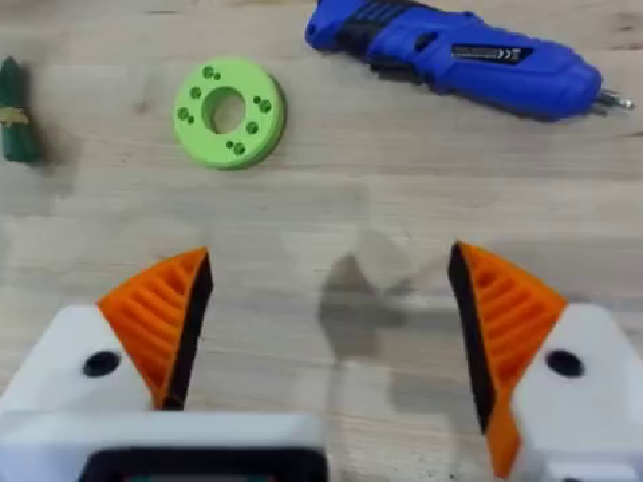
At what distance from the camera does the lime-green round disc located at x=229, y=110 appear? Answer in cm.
About 40.1 cm.
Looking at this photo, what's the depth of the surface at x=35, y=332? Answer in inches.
About 17.0 in.
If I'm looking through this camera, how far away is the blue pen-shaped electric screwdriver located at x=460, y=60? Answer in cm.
About 32.2 cm.
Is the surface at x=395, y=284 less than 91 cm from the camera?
Yes.
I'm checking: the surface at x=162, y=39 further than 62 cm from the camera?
No.
